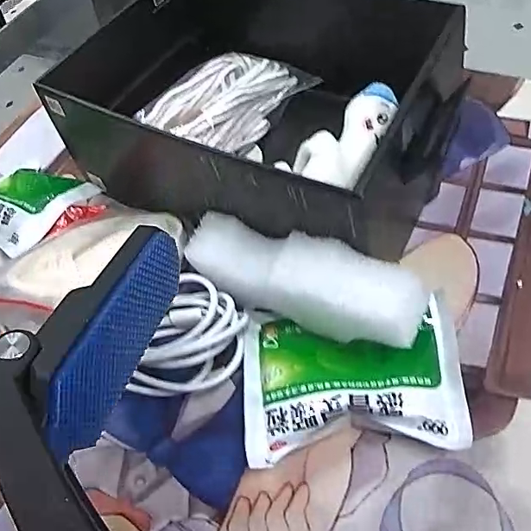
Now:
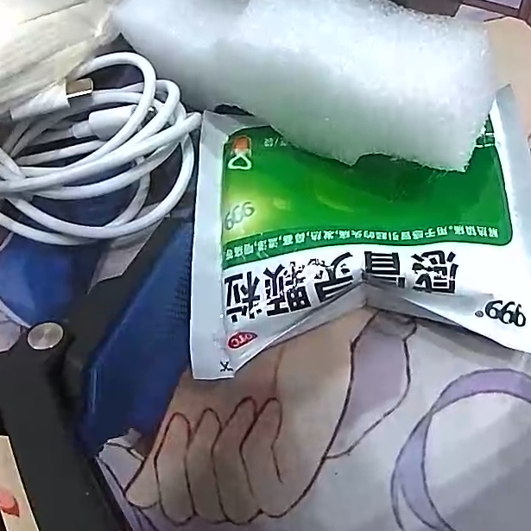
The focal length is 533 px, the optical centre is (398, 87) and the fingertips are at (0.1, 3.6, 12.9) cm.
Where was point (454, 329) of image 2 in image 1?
[408, 437]
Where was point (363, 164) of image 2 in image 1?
[349, 344]
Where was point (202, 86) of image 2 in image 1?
[248, 299]
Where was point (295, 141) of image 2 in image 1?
[306, 329]
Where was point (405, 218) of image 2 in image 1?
[373, 373]
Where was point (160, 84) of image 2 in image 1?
[219, 295]
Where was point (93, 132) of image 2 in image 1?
[172, 323]
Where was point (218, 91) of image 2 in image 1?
[259, 302]
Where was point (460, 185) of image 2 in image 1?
[408, 353]
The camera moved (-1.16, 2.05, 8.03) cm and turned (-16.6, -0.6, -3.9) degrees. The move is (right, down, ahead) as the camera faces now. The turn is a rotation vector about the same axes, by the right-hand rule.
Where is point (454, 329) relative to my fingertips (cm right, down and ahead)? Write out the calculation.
Same point in image 1: (408, 437)
Lens distortion: too large to triangulate
Depth ≈ 11.1 cm
Right of the camera ≈ 1.3 cm
Down from the camera ≈ 5.5 cm
Offset = (right, down, depth) - fingertips = (1.3, 5.5, 11.1) - (0.1, 3.6, 12.9) = (1.2, 1.9, -1.8) cm
Is that point where the fingertips would close? maybe
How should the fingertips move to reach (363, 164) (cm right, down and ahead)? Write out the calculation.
Same point in image 1: (349, 344)
Lens distortion: too large to triangulate
Depth ≈ 11.8 cm
Right of the camera = (x - centre x) * depth / focal length = (363 - 398) * 11.8 / 533 = -0.8 cm
Down from the camera = (y - centre y) * depth / focal length = (164 - 87) * 11.8 / 533 = 1.7 cm
Offset = (right, down, depth) - fingertips = (-0.8, 1.7, 11.8) - (0.1, 3.6, 12.9) = (-0.9, -1.9, -1.1) cm
Is that point where the fingertips would close? no
